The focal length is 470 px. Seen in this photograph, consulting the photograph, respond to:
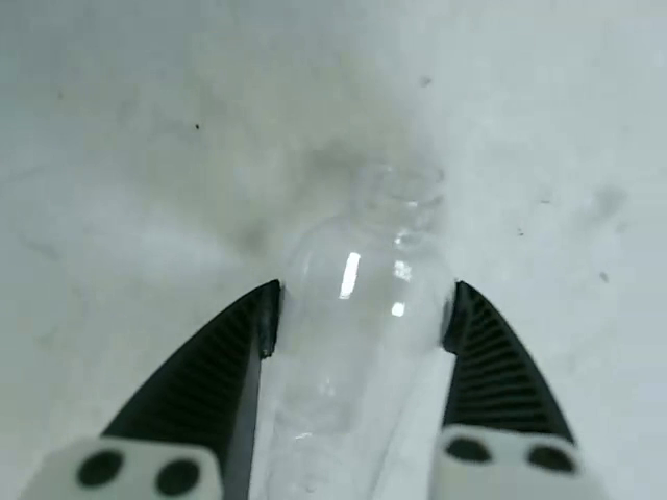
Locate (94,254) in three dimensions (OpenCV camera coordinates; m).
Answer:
(-0.072, 0.001, 0.136)

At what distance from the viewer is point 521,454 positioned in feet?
0.254

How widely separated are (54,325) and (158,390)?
7.5 centimetres

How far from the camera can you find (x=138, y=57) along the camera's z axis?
11.6 cm

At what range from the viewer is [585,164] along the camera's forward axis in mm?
127

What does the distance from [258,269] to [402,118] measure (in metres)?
0.059

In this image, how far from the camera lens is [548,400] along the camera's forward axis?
90mm

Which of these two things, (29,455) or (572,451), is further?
(29,455)

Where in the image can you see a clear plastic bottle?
(354, 250)

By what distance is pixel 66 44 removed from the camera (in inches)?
4.50

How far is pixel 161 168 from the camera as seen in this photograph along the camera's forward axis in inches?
4.98

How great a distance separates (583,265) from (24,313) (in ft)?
0.553

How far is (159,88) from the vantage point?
0.119 metres

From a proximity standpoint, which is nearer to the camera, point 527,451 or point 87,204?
point 527,451

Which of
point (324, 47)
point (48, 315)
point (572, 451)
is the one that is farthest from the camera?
point (48, 315)

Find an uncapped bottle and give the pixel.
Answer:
(354, 359)

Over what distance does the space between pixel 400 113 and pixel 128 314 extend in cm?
10.0

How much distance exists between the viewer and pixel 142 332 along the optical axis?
147 mm

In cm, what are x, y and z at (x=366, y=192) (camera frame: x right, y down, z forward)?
(0.6, -1.6, 12.9)
